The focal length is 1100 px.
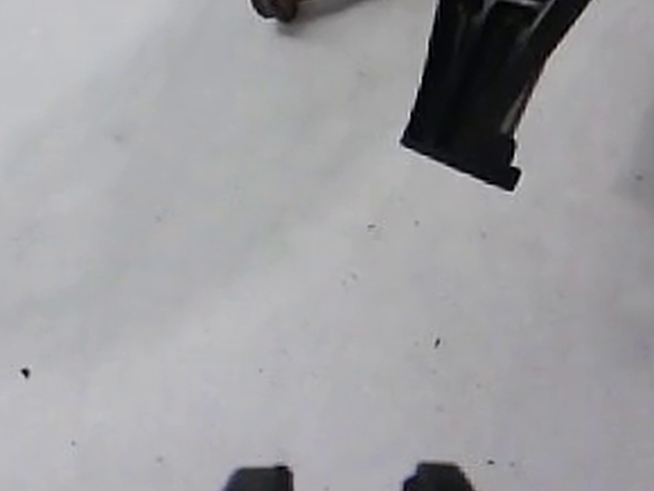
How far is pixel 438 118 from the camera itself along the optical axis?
0.737 ft

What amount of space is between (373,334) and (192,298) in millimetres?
67

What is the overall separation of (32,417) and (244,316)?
8.2 centimetres

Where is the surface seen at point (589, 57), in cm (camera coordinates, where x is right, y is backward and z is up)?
(7.1, -29.7, 5.1)

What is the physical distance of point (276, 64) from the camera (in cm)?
35.9

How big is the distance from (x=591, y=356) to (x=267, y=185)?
121mm

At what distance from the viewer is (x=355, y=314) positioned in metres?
0.30

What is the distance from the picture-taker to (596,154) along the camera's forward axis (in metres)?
0.28

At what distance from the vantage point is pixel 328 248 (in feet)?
1.04

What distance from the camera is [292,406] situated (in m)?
0.30

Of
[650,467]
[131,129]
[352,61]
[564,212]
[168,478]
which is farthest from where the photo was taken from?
[131,129]

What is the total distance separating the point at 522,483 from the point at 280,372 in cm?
7.9

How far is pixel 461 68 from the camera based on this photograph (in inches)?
8.64

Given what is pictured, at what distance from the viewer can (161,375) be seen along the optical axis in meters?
0.33

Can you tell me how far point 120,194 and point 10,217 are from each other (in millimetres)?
51

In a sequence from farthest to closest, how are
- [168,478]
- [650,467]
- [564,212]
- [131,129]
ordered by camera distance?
[131,129]
[168,478]
[564,212]
[650,467]

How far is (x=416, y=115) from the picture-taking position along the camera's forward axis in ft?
0.75

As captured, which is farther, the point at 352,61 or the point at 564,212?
the point at 352,61

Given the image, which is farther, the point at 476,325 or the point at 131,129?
the point at 131,129

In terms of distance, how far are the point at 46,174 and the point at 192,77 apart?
0.216 feet

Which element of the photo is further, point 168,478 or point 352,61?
point 352,61

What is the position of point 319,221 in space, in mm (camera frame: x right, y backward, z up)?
(-2, -323, 7)

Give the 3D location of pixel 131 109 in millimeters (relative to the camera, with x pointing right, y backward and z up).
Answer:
(-68, -387, 48)
